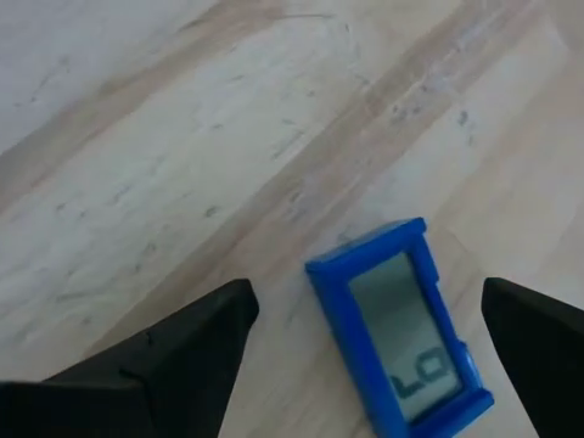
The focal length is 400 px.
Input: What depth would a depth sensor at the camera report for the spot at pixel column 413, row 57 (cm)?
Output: 11.0
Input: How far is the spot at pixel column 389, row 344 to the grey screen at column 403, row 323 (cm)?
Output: 0.7
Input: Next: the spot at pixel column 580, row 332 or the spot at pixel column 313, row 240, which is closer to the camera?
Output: spot at pixel column 580, row 332
